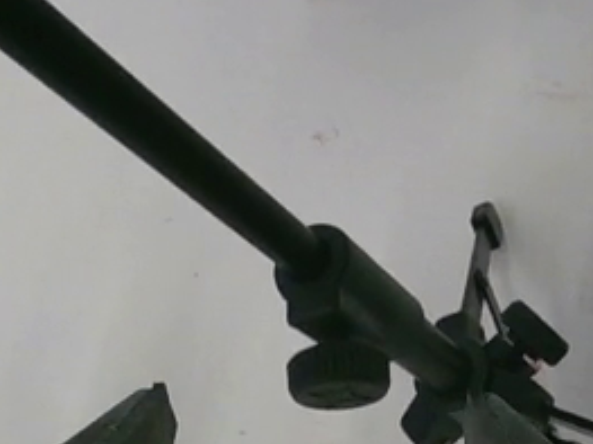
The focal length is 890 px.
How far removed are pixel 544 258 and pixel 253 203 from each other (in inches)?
8.25

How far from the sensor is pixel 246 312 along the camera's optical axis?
0.416 metres

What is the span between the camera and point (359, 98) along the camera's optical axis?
1.394ft

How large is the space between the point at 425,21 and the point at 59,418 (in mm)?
269

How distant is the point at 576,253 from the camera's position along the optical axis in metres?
0.340

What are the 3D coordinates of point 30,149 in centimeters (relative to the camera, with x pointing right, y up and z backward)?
(-15.8, 4.2, -54.3)

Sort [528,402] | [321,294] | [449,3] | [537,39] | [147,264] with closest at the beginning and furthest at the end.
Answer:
[321,294]
[528,402]
[537,39]
[449,3]
[147,264]

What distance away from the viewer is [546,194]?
1.170ft

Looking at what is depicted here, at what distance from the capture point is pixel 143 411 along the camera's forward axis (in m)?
0.134

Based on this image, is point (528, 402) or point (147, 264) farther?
point (147, 264)

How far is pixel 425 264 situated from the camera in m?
0.374

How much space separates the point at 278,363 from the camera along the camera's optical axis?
0.396 meters

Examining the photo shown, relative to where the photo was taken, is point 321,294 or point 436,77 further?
point 436,77

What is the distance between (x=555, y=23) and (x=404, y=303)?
8.76 inches

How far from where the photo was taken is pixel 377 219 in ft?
1.296

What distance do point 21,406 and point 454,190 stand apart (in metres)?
0.259

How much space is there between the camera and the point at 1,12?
0.425 feet

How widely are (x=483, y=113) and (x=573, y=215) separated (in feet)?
0.215

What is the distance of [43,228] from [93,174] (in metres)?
0.043

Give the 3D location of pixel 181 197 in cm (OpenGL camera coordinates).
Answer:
(-5.9, 1.2, -46.4)

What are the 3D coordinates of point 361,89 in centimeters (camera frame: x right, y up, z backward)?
(3.2, 6.2, -42.6)

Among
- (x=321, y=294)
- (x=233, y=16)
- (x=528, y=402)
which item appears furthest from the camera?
(x=233, y=16)

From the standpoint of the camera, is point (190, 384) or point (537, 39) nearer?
point (537, 39)
